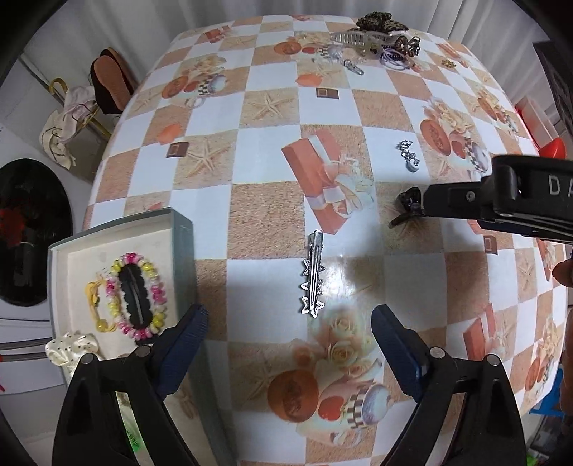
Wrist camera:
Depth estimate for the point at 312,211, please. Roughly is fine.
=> Around 7 in.
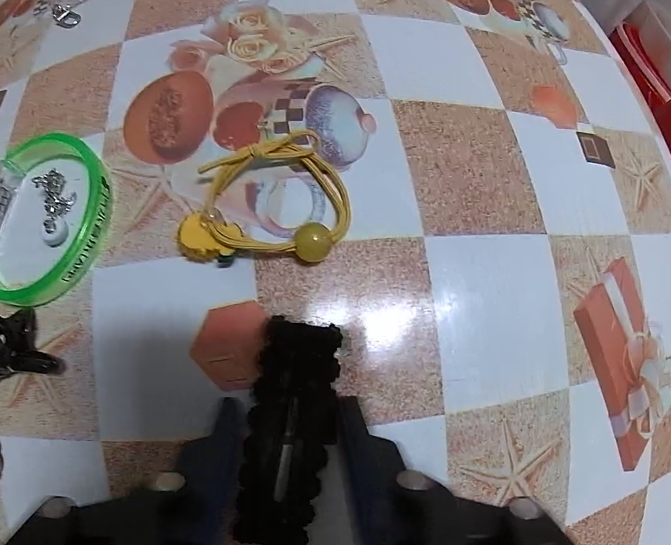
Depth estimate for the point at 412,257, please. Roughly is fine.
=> Around 6 in.
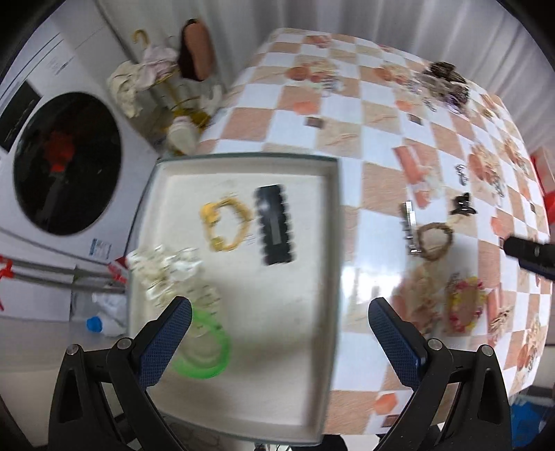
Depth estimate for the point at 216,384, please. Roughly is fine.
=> Around 7 in.
